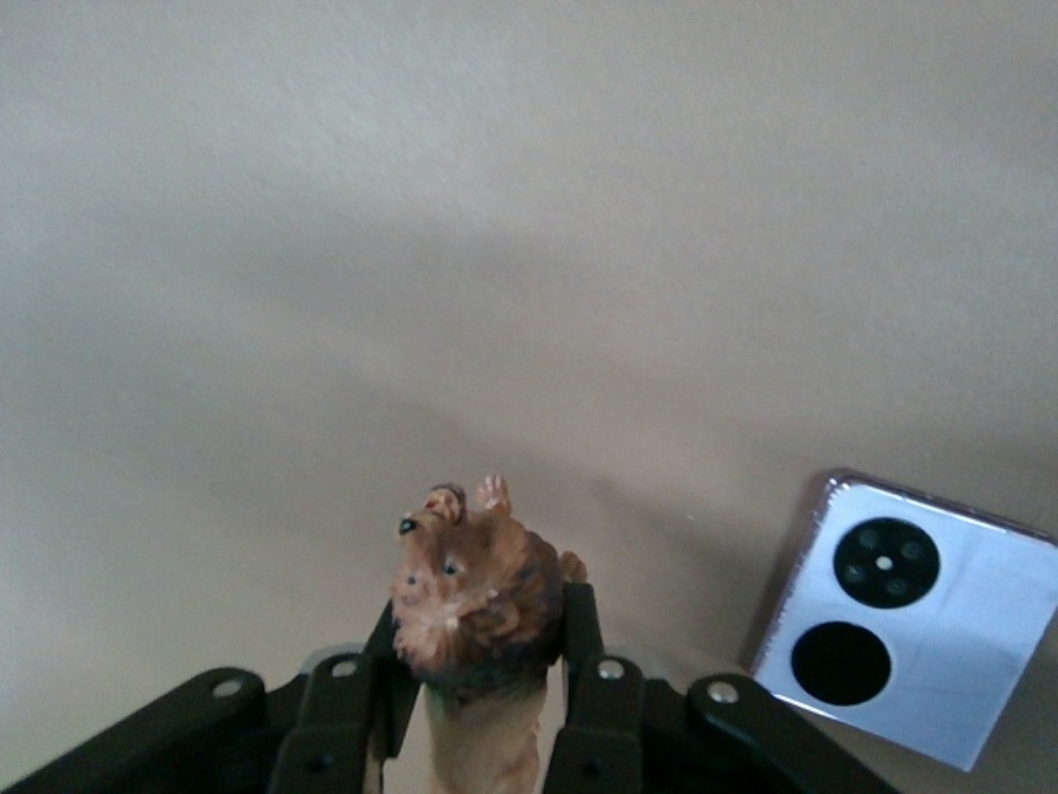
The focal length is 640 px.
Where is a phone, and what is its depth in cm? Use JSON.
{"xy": [900, 616], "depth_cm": 20.7}
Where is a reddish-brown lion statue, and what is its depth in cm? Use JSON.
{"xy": [471, 609], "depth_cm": 11.3}
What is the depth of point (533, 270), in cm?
23.7
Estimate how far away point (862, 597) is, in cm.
20.9
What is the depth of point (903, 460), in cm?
21.4
